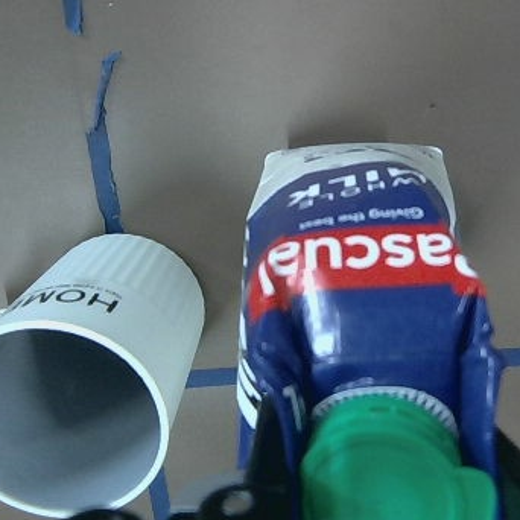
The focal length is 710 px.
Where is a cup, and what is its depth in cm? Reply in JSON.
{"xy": [50, 399], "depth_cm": 31.0}
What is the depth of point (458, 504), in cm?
12.4
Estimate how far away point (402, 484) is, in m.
0.123
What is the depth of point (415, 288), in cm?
14.0
